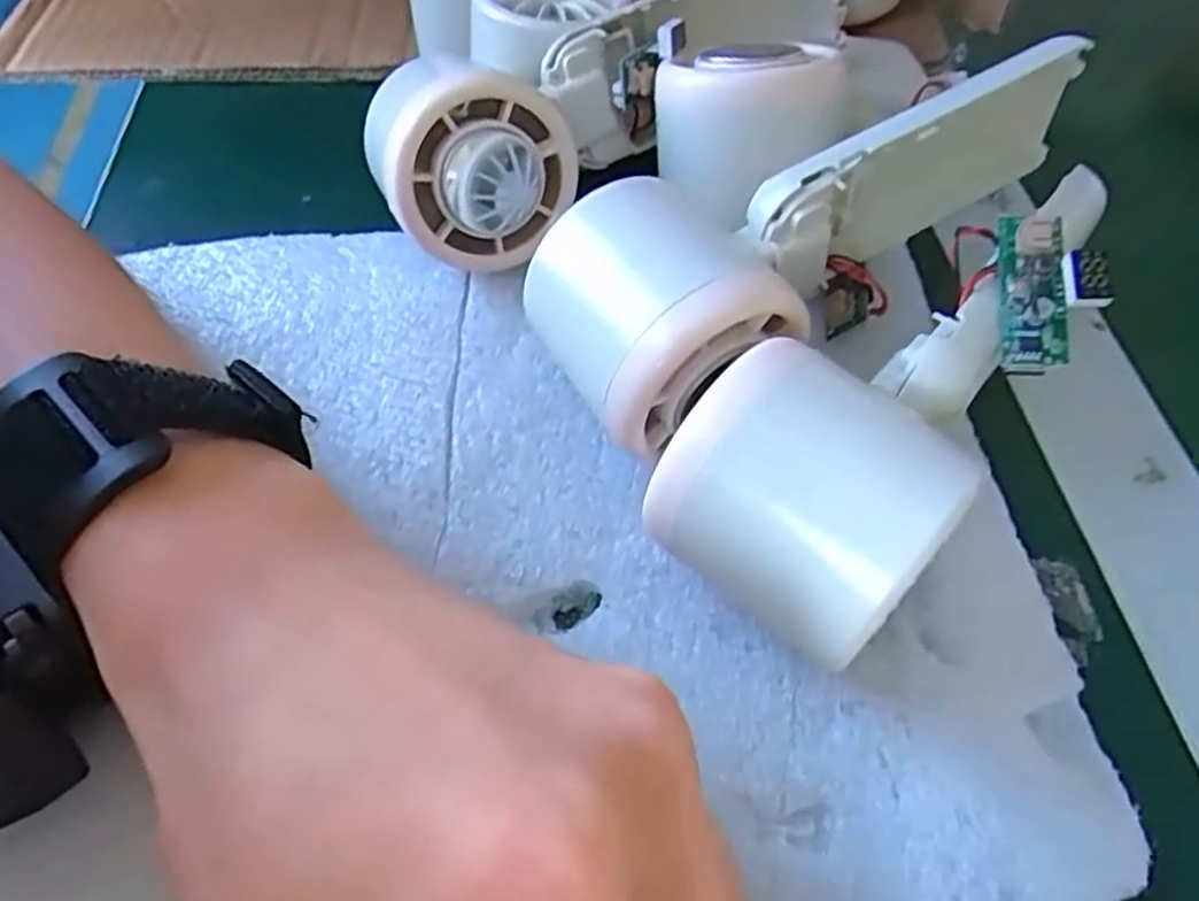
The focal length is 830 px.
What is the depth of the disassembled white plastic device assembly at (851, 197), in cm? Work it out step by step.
Edges: (592, 413), (1085, 37)
True span ≈ 17.0 cm
Apparent span = √((1085 − 592)² + (413 − 37)²) = 620 px
Depth = focal length × true span / apparent span = 830 × 17.0 / 620 = 22.8 cm
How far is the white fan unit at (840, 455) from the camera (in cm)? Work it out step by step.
Edges: (994, 281), (745, 610)
True span ≈ 9.9 cm
Apparent span = √((994 − 745)² + (610 − 281)²) = 413 px
Depth = focal length × true span / apparent span = 830 × 9.9 / 413 = 19.9 cm
